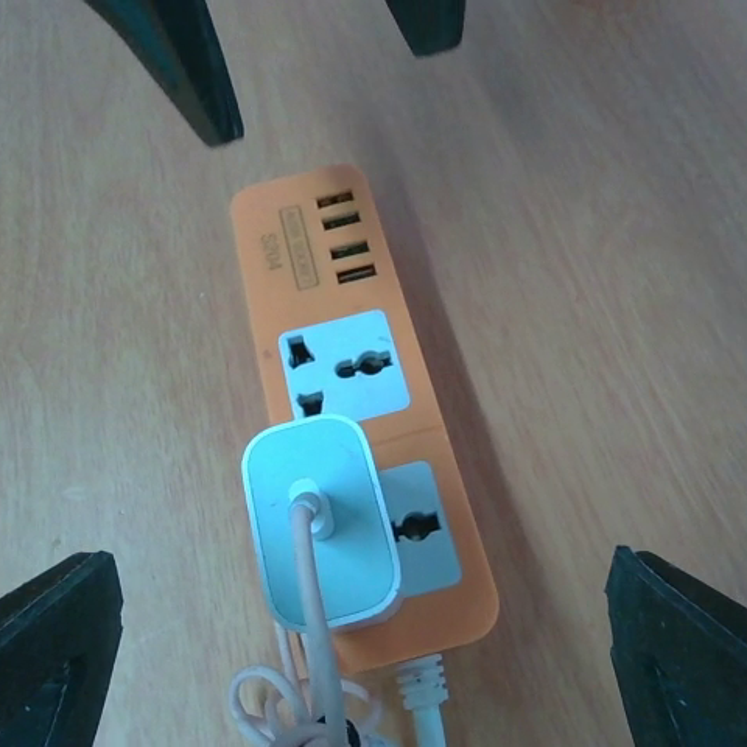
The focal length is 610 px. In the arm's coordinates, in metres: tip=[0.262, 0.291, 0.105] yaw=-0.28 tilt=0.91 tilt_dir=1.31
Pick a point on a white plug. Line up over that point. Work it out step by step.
White plug: pixel (312, 459)
Spot straight below the gripper: (365, 600)
Error right in the image ≈ -0.012 m
Error up in the image ≈ 0.027 m
Image right, in the arm's axes = (cos(yaw), sin(yaw)) = (cos(-0.28), sin(-0.28)) = (0.961, -0.276)
Image up, in the arm's axes = (-sin(yaw), cos(yaw)) = (0.276, 0.961)
Move = error right × image right + error up × image up = -0.012 × (0.961, -0.276) + 0.027 × (0.276, 0.961) = (-0.004, 0.029) m
Goal = tip + move = (0.262, 0.291) + (-0.004, 0.029) = (0.258, 0.320) m
Distance to move = √((-0.004)² + 0.029²) = 0.029 m
Already lined up (within 0.02 m)? 0.029 ≥ 0.02, so no
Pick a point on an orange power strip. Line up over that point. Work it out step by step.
Orange power strip: pixel (316, 260)
Spot straight below the gripper: (365, 600)
Error right in the image ≈ -0.017 m
Error up in the image ≈ 0.106 m
Image right, in the arm's axes = (cos(yaw), sin(yaw)) = (cos(-0.28), sin(-0.28)) = (0.961, -0.276)
Image up, in the arm's axes = (-sin(yaw), cos(yaw)) = (0.276, 0.961)
Move = error right × image right + error up × image up = -0.017 × (0.961, -0.276) + 0.106 × (0.276, 0.961) = (0.013, 0.107) m
Goal = tip + move = (0.262, 0.291) + (0.013, 0.107) = (0.275, 0.398) m
Distance to move = √(0.013² + 0.107²) = 0.108 m
Already lined up (within 0.02 m)? 0.108 ≥ 0.02, so no
